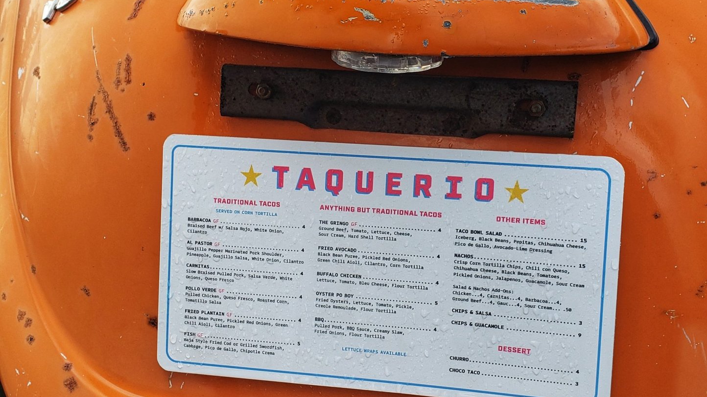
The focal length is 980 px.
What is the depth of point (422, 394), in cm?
87.3
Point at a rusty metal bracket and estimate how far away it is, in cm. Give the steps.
Pixel: (399, 100)
Opposite edges: (221, 94), (575, 109)
Apparent span = sqrt((575 - 221)^2 + (109 - 94)^2) = 354 px
Real span ≈ 31.3 cm
Distance = focal length * real span / apparent span = 980 * 31.3 / 354 = 86.6 cm
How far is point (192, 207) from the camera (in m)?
0.912
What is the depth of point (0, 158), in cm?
100.4
